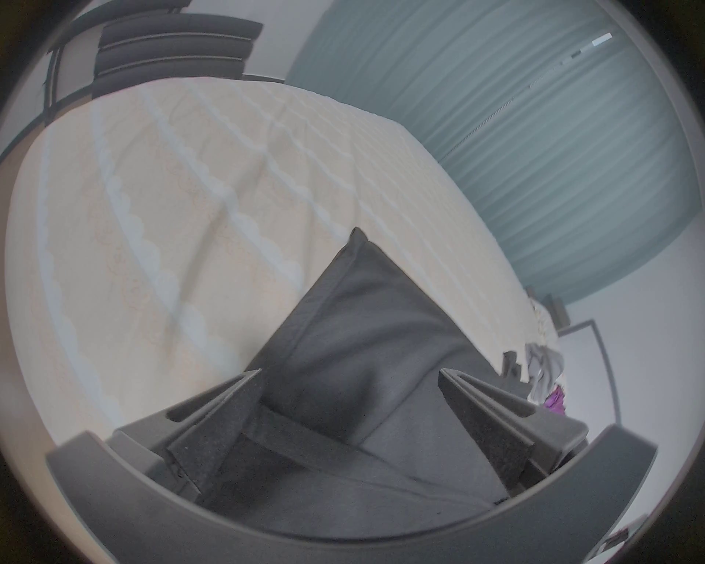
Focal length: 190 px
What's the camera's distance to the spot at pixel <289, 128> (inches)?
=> Around 9.2 inches.
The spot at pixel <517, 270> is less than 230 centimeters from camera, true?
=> Yes
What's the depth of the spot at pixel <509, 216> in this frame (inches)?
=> I'd estimate 44.0 inches.
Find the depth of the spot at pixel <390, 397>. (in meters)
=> That's 0.143 meters.
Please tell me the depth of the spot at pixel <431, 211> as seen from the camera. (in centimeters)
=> Close to 40.0 centimeters.
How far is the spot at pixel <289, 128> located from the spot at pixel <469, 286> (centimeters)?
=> Straight line: 43.0 centimeters.
